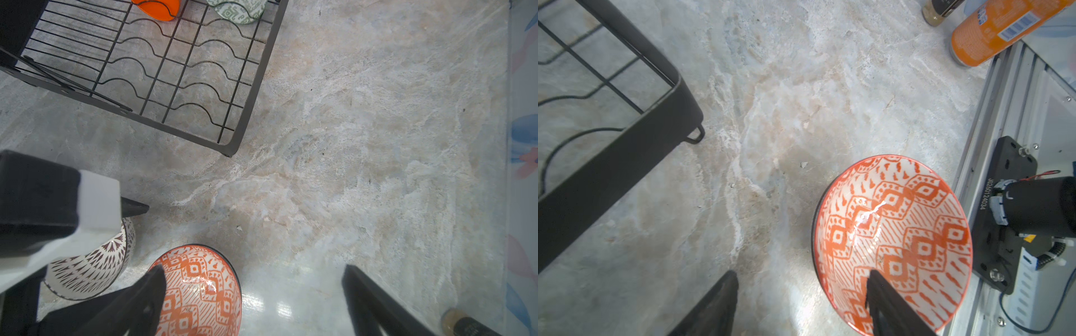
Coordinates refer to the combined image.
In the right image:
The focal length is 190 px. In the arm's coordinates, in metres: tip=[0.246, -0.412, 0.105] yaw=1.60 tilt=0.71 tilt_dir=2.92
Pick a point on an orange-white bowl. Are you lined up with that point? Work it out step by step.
Orange-white bowl: pixel (893, 232)
Spot straight below the gripper: (780, 249)
Offset right in the image ≈ 0.101 m
Offset up in the image ≈ 0.015 m
Image right, in the arm's axes = (cos(yaw), sin(yaw)) = (cos(1.60), sin(1.60)) = (-0.029, 1.000)
Image up, in the arm's axes = (-sin(yaw), cos(yaw)) = (-1.000, -0.029)
Move = offset right * image right + offset up * image up = 0.101 * (-0.029, 1.000) + 0.015 * (-1.000, -0.029) = (-0.018, 0.101) m
Target = tip + move = (0.246, -0.412) + (-0.018, 0.101) = (0.228, -0.311) m
Length of the move = sqrt((-0.018)^2 + 0.101^2) = 0.103 m
Lined up (within 0.02 m)? 0.103 >= 0.02, so no
